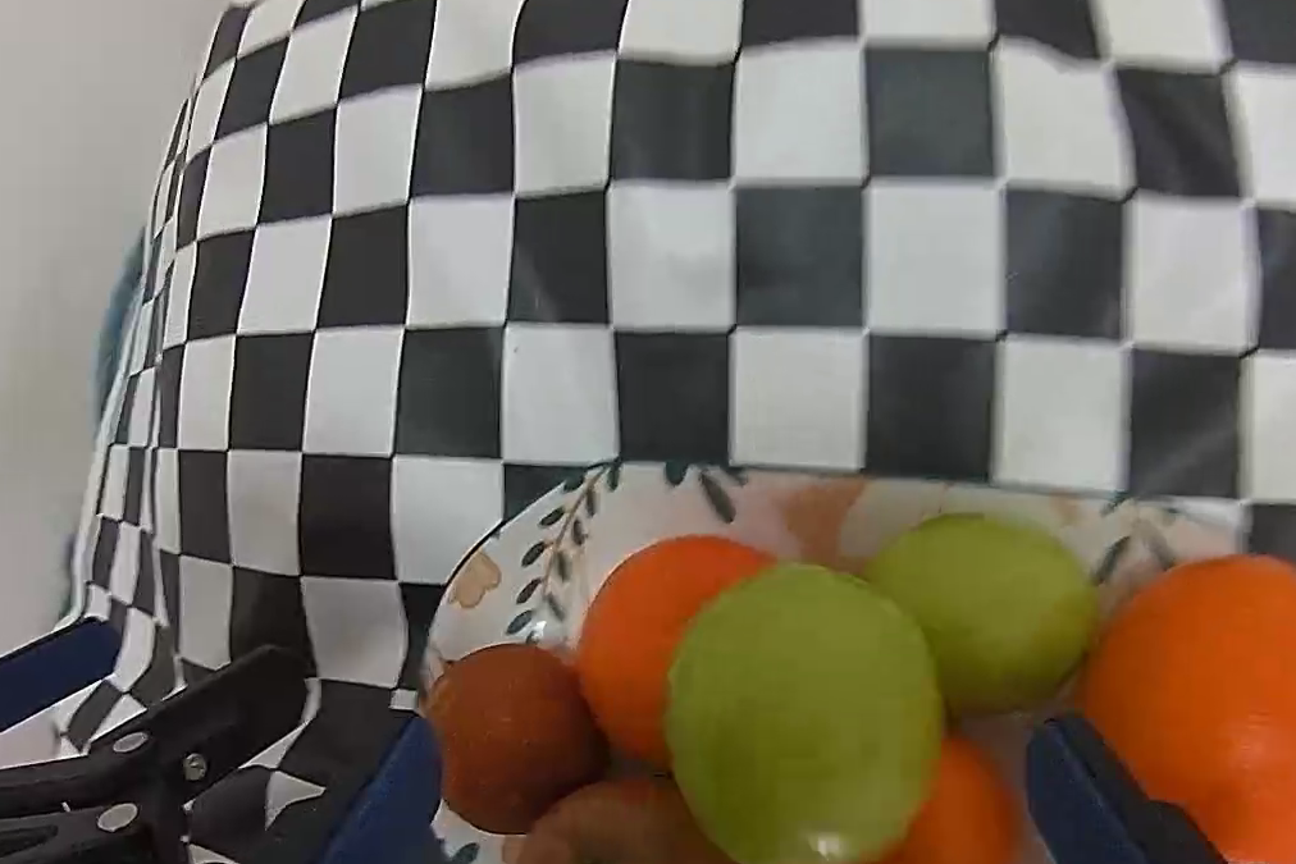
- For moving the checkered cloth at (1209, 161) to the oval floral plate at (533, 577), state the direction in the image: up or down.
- down
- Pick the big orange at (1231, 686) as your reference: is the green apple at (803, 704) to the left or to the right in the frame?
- left
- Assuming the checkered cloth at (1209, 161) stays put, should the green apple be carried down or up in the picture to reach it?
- up
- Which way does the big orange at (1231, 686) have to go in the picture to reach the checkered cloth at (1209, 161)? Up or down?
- up
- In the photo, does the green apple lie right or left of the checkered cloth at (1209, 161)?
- left
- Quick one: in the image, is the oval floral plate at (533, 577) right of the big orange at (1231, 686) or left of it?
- left
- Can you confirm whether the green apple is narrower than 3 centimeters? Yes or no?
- no
